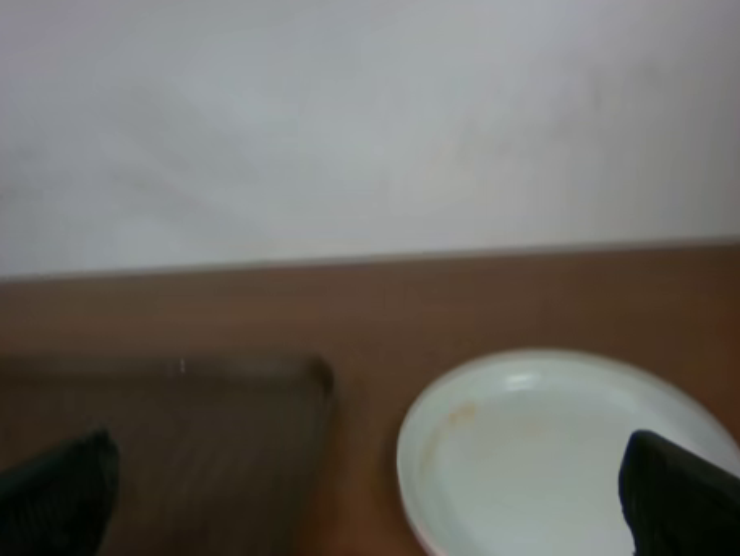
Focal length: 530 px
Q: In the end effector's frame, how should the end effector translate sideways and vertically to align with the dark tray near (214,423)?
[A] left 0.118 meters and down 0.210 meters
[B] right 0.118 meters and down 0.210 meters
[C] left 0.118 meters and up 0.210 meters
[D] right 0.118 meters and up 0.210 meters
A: [A] left 0.118 meters and down 0.210 meters
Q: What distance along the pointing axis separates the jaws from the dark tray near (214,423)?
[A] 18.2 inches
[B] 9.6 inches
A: [B] 9.6 inches
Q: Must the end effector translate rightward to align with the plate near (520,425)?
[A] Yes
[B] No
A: [A] Yes
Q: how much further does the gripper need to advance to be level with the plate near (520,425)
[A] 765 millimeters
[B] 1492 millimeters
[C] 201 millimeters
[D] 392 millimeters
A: [C] 201 millimeters
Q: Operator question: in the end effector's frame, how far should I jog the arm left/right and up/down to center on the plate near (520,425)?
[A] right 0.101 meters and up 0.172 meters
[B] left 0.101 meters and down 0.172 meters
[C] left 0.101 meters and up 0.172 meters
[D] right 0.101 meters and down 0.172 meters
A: [D] right 0.101 meters and down 0.172 meters
